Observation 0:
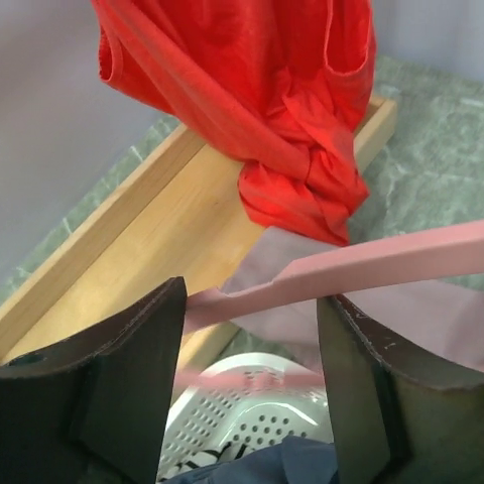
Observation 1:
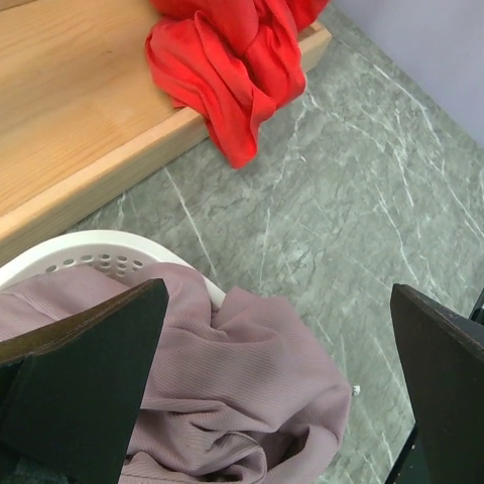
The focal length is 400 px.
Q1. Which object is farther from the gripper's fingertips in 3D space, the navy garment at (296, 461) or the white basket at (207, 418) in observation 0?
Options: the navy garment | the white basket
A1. the white basket

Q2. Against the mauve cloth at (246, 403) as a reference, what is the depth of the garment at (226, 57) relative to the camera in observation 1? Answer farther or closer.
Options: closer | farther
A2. farther

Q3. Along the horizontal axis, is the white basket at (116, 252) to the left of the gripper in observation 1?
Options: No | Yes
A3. Yes

